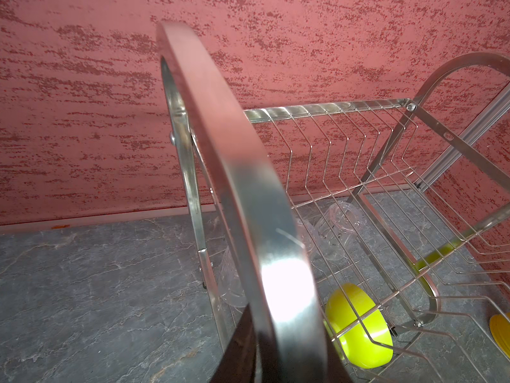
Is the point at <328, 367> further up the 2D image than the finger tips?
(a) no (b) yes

a

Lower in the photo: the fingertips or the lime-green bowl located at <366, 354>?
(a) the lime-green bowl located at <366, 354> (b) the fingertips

a

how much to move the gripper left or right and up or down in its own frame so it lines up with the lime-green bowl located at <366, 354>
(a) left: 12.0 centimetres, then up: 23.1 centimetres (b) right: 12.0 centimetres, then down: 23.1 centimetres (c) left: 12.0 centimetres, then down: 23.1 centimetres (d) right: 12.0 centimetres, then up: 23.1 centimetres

b

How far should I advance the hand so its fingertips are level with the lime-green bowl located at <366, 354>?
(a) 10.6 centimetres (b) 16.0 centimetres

a

